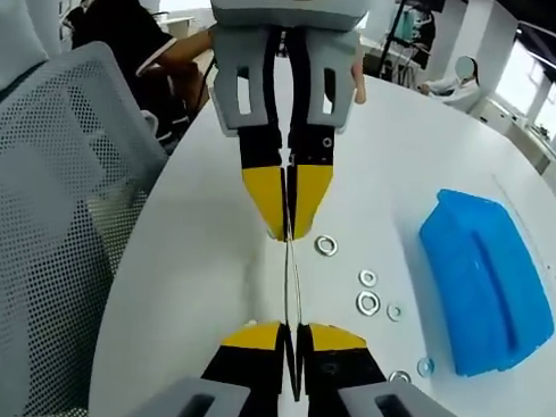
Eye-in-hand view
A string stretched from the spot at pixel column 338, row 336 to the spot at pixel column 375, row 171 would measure 23.3 cm.
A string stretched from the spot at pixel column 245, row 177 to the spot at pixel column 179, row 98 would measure 89.9 cm.
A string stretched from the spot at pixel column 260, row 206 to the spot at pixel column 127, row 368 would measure 13.7 cm.
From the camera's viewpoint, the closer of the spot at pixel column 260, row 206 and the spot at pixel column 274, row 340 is the spot at pixel column 274, row 340.
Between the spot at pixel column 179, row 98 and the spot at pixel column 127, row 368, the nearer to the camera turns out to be the spot at pixel column 127, row 368.
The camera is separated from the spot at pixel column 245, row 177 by 12.4 cm.
